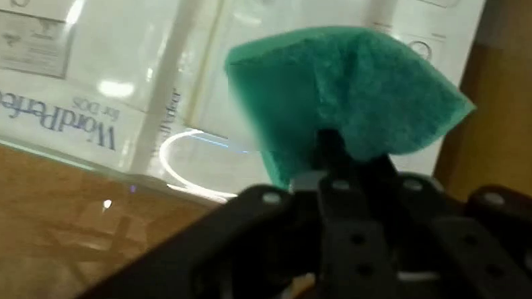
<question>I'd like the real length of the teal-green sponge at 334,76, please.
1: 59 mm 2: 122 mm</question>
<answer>1</answer>
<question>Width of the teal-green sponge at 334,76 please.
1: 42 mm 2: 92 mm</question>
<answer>1</answer>
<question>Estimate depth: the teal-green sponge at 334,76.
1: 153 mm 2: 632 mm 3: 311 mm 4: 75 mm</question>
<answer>1</answer>
